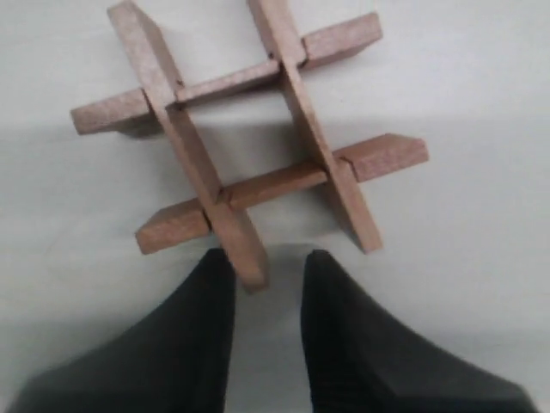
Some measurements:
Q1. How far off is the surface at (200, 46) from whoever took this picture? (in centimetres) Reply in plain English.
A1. The surface at (200, 46) has a depth from the camera of 12.0 centimeters.

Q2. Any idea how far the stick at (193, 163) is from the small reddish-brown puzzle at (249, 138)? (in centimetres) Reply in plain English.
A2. Straight-line distance, the stick at (193, 163) to the small reddish-brown puzzle at (249, 138): 2.8 centimeters.

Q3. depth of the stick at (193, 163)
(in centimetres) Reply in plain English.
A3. The photo places the stick at (193, 163) at a depth of 10.0 centimeters.

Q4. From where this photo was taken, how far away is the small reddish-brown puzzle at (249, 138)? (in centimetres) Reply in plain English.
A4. The estimated depth of the small reddish-brown puzzle at (249, 138) from the camera is 12.4 centimeters.

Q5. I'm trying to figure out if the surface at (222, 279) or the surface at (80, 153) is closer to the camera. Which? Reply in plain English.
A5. Of the surface at (222, 279) and the surface at (80, 153), the one in front from the camera's view is the surface at (222, 279).

